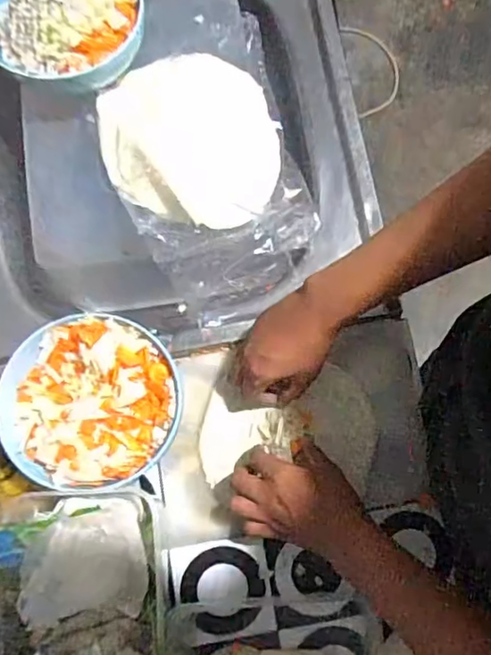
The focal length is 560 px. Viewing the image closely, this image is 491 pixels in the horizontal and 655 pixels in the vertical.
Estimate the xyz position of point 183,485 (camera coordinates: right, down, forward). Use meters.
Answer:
(-0.061, 0.172, 0.595)

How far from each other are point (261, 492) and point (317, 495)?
0.057 meters

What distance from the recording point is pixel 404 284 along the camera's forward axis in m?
0.465

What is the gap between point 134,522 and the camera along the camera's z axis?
54.4cm

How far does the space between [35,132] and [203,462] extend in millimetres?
417

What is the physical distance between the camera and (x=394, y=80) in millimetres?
1724

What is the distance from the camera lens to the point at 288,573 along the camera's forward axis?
0.559 m

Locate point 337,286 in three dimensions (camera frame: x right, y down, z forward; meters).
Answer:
(0.085, -0.032, 0.496)

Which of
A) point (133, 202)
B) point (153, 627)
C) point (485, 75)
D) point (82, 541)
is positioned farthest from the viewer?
point (485, 75)

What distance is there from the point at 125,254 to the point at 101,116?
6.52 inches

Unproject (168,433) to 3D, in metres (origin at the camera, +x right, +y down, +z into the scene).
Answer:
(-0.071, 0.109, 0.559)

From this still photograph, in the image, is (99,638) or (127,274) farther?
(127,274)

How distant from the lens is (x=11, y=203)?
0.750m

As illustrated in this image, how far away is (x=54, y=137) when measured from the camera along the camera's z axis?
27.52 inches

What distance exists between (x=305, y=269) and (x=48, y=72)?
13.27 inches

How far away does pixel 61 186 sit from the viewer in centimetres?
69.0

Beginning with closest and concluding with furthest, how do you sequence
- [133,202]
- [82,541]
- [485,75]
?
[82,541] → [133,202] → [485,75]

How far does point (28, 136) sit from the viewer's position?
2.277 ft

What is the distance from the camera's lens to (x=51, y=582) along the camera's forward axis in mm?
422

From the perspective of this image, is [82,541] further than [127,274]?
No

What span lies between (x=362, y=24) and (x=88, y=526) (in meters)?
1.730

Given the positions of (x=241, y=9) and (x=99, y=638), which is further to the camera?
(x=241, y=9)

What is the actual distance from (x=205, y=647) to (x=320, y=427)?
251 millimetres
